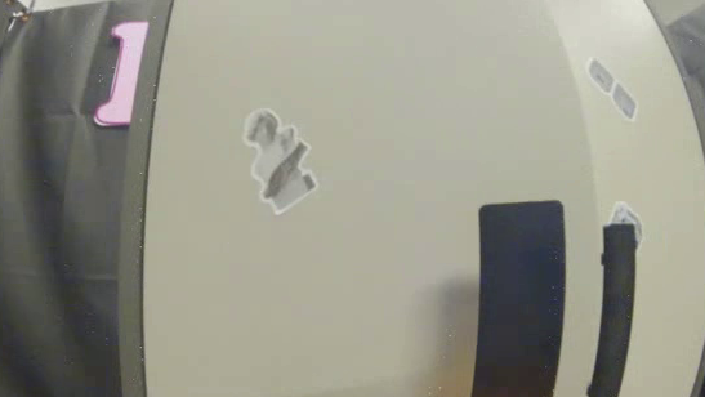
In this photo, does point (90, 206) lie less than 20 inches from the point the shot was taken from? no
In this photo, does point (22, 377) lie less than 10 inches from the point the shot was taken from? no
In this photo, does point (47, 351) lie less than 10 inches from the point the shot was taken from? no
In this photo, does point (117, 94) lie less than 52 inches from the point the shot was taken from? yes
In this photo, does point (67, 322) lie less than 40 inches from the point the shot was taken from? yes
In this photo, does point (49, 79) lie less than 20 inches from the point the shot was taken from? no
